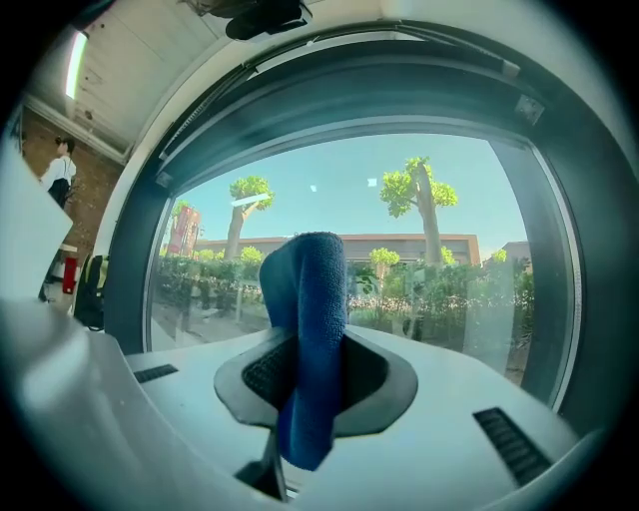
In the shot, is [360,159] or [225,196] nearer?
[360,159]

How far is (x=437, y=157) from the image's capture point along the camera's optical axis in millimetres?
167

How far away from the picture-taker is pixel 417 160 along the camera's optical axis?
0.178 m

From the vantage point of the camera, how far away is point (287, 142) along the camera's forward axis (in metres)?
0.215

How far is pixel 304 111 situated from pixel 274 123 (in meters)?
0.052

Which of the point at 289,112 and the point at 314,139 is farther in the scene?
the point at 314,139

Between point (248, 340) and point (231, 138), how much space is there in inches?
12.07

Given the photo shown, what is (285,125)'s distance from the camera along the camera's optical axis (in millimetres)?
187

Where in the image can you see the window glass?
[429, 269]

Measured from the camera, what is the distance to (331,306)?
81mm

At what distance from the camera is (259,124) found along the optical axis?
0.609 feet

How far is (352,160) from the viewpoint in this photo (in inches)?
8.17

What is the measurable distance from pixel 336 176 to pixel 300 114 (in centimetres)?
10.8

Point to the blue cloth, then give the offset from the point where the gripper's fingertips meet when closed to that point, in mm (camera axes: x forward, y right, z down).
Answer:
[312, 319], offset (-26, 3, -14)

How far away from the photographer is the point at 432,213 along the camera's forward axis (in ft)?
0.573

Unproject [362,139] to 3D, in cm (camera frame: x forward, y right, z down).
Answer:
(20.3, 6.9, -17.9)

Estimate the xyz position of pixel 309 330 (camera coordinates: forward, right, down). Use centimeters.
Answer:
(7.9, -0.6, 4.6)

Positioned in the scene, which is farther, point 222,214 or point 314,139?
point 222,214

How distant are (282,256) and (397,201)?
175 millimetres
